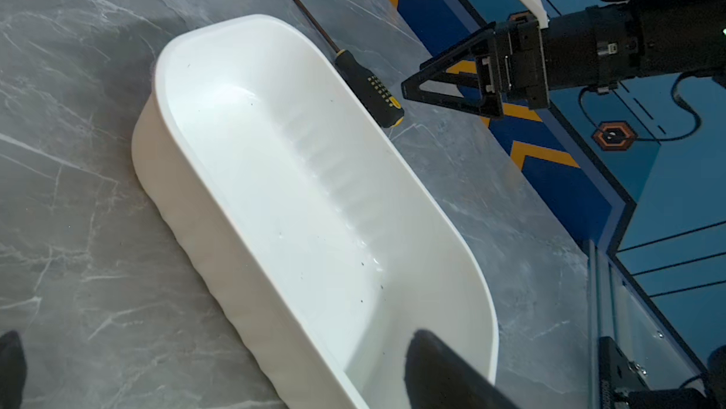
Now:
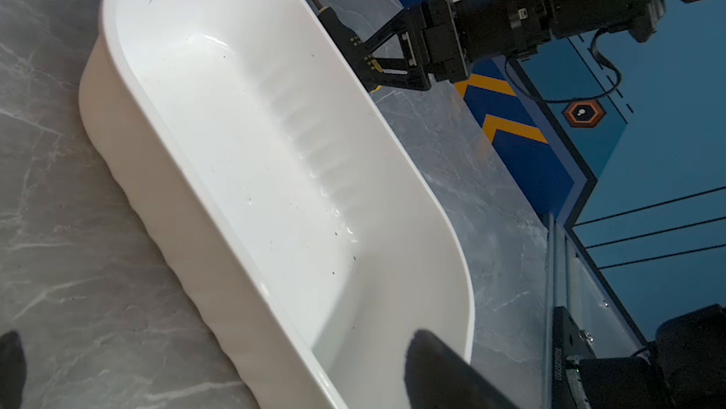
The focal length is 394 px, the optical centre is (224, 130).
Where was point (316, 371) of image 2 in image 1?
[347, 387]
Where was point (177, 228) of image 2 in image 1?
[219, 260]
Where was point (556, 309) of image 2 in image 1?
[602, 339]
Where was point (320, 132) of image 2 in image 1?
[343, 169]
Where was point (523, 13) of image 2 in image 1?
moved
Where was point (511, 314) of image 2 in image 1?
[550, 343]
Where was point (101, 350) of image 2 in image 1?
[157, 368]
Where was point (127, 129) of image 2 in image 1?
[176, 177]
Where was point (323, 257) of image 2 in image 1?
[351, 286]
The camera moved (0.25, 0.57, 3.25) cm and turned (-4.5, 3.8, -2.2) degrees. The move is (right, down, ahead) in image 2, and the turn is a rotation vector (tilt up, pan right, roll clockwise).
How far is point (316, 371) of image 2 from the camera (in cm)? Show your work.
Same point in image 1: (347, 387)
Lens distortion: small, but non-square pixels can throw off triangulation
Estimated depth ≈ 14.4 cm
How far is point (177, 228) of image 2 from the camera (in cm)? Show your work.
Same point in image 1: (219, 260)
Lens distortion: small, but non-square pixels can throw off triangulation
Estimated depth ≈ 16.9 cm
